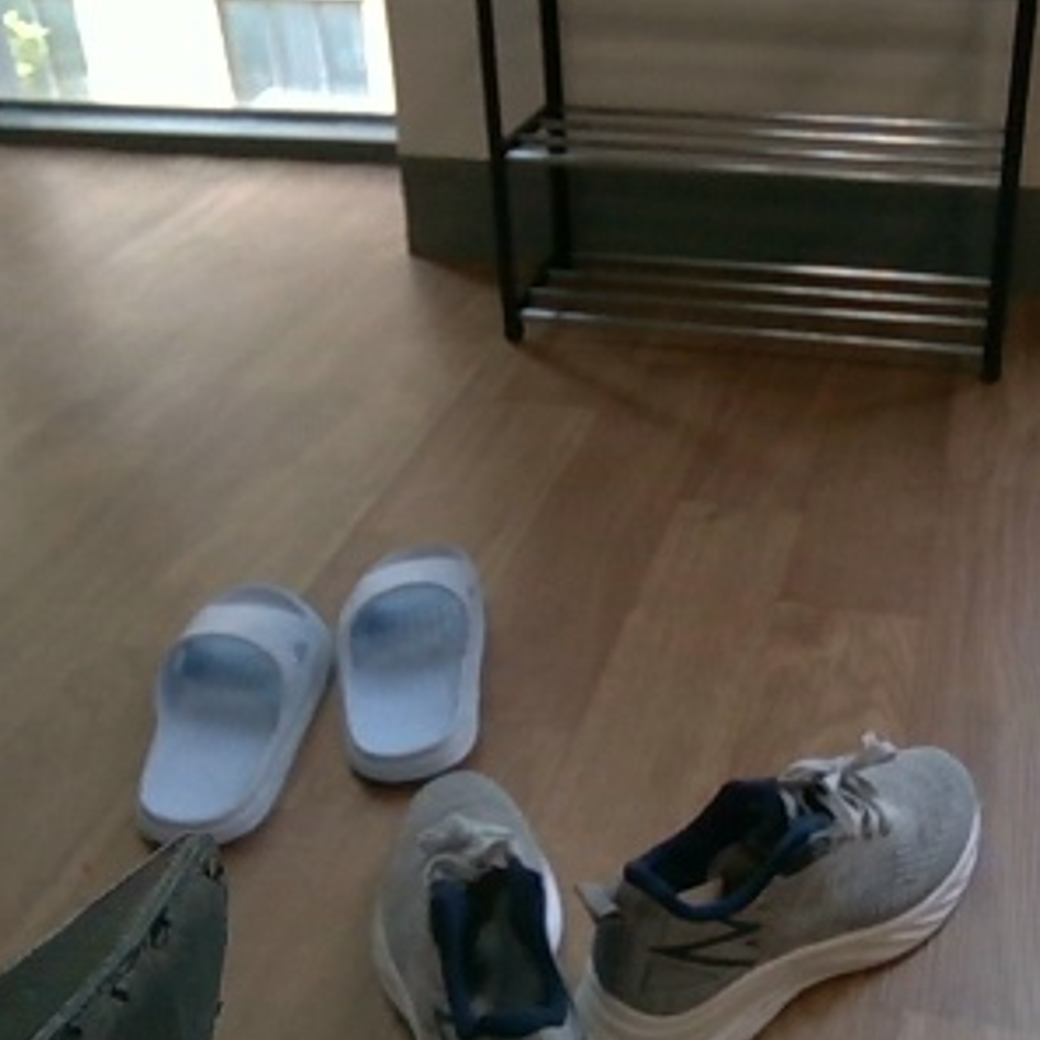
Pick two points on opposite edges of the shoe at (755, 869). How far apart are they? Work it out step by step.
True size ≈ 10.5 cm
Edge pixels: (715, 801), (821, 978)
Apparent size = √((821 − 715)² + (978 − 801)²) = 206 px
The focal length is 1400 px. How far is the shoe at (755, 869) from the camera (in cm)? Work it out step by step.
Distance from the camera = focal length × true size / apparent size = 1400 × 10.5 / 206 = 71.4 cm
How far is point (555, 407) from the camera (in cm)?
125.7
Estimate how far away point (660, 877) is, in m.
0.679
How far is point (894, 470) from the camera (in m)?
1.164
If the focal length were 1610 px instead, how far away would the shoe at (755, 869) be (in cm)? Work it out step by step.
Distance from the camera = focal length × true size / apparent size = 1610 × 10.5 / 206 = 82.1 cm
